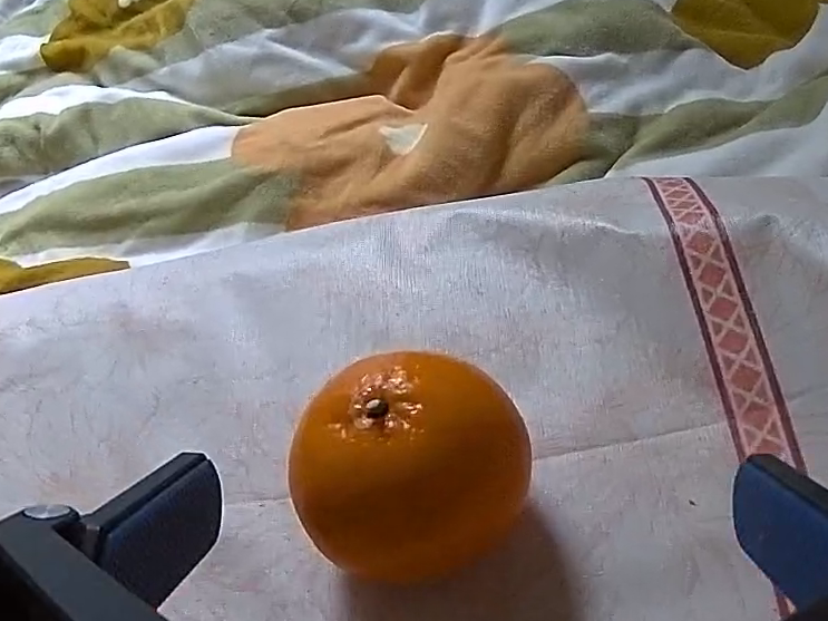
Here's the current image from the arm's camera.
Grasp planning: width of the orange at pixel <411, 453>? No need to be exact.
Roughly 60 millimeters.
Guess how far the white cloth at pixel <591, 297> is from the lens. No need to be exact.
The depth is 267 millimeters.
